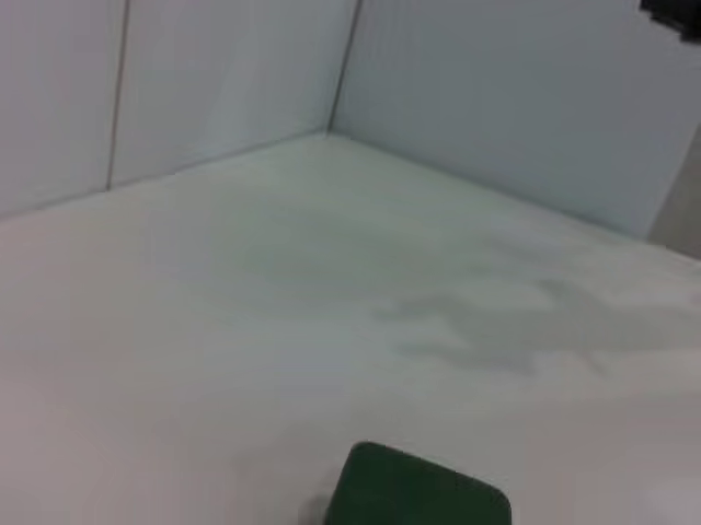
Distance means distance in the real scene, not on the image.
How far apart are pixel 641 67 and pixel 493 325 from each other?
384mm

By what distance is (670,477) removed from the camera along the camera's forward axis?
13.52 inches

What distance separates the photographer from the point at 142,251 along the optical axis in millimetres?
421

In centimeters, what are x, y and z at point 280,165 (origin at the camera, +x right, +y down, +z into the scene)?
(-6.0, -9.7, 64.2)

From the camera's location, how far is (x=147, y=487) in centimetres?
25.4

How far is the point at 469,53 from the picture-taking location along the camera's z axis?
2.385ft

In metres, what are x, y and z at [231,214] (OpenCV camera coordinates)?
(-0.084, -0.039, 0.505)

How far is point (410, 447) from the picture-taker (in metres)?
0.313

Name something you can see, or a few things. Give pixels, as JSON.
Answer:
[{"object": "green glasses case", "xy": [416, 498]}]

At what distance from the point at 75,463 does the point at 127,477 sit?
0.067 feet

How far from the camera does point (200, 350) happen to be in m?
0.341

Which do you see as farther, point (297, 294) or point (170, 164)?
point (170, 164)

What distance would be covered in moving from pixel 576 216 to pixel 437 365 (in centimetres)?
42.5

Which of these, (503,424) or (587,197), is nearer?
(503,424)

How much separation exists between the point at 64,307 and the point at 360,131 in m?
0.513

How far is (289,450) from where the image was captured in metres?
0.291

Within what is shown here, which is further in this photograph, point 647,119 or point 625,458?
point 647,119

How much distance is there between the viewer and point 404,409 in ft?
1.112
